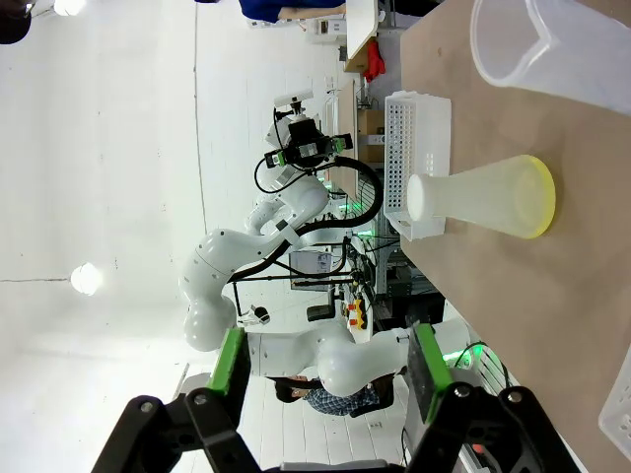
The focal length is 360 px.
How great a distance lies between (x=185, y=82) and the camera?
3516 mm

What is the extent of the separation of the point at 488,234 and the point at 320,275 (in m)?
1.877

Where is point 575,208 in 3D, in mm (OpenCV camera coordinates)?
(283, -39, 320)

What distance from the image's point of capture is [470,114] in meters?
0.534

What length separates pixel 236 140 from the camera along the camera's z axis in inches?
151.35

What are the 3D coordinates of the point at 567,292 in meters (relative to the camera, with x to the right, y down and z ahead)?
(0.286, 0.056, 0.337)

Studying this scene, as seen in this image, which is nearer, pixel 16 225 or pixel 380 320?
pixel 380 320

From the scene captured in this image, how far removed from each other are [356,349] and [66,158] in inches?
167.55

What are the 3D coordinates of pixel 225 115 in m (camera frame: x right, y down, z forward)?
(-1.026, -1.425, 3.732)

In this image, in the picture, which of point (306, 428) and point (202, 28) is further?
point (202, 28)

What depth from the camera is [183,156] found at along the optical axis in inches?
148.68

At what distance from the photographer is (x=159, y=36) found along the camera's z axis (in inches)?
128.85

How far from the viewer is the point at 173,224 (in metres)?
3.983

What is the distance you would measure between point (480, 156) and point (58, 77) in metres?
4.610

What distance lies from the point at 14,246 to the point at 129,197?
1.915 m

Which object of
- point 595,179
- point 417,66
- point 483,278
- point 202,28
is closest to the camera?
point 595,179

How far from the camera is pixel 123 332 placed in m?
3.765

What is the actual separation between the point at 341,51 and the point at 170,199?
8.564ft

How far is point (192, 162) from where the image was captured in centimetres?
382.0

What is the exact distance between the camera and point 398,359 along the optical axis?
834 millimetres

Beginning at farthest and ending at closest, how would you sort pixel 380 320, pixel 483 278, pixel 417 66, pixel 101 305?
pixel 101 305 > pixel 380 320 > pixel 417 66 > pixel 483 278

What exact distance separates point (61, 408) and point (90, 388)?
1.273 ft
